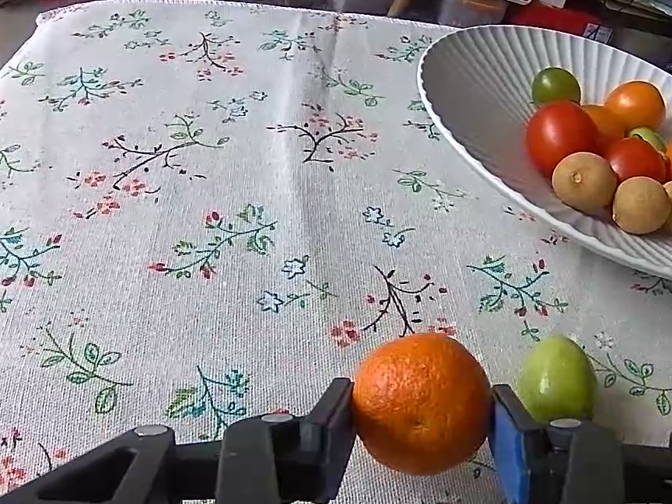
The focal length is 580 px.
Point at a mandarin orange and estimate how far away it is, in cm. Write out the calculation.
Location: (421, 403)
Endpoints: (415, 333), (429, 474)
Size in the image = sqrt((429 - 415)^2 + (474 - 333)^2) = 142 px
Actual size: about 3.4 cm
Distance from the camera = focal length * actual size / size in the image = 580 * 3.4 / 142 = 13.9 cm
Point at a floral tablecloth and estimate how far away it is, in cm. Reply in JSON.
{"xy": [166, 211], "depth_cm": 21.7}
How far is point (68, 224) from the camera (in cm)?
19.9
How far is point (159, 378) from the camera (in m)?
0.166
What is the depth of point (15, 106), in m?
0.239
